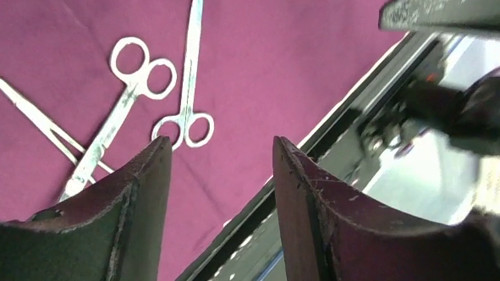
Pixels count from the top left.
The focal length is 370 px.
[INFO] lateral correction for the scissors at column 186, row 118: Left
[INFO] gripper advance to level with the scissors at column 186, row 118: 8 cm
